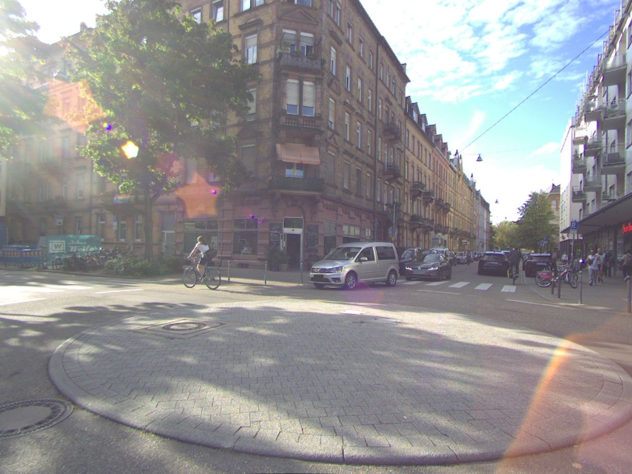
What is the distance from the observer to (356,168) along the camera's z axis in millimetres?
30690

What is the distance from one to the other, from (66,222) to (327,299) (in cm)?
3205

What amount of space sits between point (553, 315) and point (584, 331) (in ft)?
5.82

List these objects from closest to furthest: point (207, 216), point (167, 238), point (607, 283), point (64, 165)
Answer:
point (607, 283)
point (207, 216)
point (167, 238)
point (64, 165)

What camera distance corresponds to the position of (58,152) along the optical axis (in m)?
33.7

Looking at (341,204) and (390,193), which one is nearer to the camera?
(341,204)

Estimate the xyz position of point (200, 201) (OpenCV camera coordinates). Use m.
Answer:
(-7.71, -2.30, 25.58)

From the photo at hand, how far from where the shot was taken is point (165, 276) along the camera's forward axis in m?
17.7

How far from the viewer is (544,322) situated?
8096 mm

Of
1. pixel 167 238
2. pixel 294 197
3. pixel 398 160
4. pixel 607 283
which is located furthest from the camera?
pixel 398 160

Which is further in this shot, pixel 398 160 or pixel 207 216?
pixel 398 160

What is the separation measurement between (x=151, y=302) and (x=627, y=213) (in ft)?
84.0

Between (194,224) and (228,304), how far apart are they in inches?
811

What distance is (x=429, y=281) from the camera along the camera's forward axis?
56.1ft

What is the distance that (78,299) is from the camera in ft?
31.0

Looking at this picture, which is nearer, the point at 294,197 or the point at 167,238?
the point at 294,197

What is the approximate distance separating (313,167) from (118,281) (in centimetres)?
1331

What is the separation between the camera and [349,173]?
2883 centimetres

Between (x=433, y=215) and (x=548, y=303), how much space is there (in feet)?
159

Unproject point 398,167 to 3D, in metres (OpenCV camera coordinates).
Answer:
(8.54, -6.95, 41.01)

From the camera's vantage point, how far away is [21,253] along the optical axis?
22353 millimetres

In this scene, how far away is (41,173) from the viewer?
35.0 metres

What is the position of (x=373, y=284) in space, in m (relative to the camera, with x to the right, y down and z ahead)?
(2.28, 1.83, 15.74)
